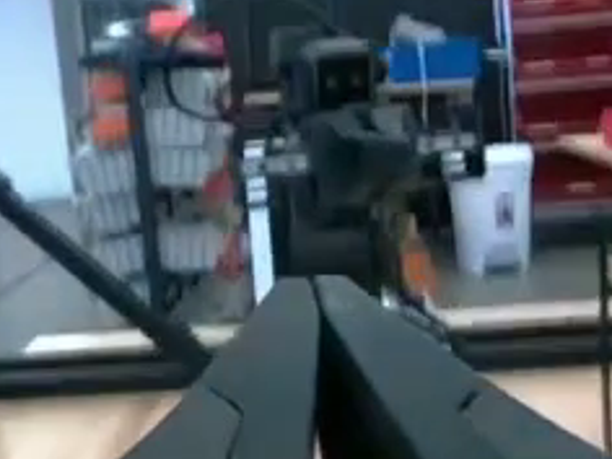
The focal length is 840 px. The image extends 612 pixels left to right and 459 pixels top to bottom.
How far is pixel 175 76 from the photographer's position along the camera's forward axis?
269.1 centimetres

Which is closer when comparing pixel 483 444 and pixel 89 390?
pixel 483 444

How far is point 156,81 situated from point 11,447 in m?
2.127

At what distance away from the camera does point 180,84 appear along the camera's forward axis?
8.844 ft

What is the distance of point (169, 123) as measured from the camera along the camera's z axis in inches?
104.46

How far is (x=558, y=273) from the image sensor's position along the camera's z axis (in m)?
3.653

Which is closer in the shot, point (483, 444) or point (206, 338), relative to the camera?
point (483, 444)

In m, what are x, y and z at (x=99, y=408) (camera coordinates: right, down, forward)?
(-0.176, 0.151, 0.708)

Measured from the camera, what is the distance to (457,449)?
6.5 centimetres

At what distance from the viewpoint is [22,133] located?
14.268 ft

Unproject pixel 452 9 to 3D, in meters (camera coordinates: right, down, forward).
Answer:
(0.715, -1.095, 4.146)

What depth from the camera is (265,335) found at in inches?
3.37

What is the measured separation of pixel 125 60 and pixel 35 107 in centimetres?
199.4

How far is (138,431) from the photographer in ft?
2.153

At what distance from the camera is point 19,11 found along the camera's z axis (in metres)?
4.247

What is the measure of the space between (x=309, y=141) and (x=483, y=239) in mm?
3207

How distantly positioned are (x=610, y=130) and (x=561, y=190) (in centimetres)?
136.4

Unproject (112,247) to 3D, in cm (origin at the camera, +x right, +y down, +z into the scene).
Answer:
(-63.5, 5.8, 269.7)

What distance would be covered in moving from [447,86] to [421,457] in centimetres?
380.8

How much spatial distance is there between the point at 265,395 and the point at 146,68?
266.4 centimetres
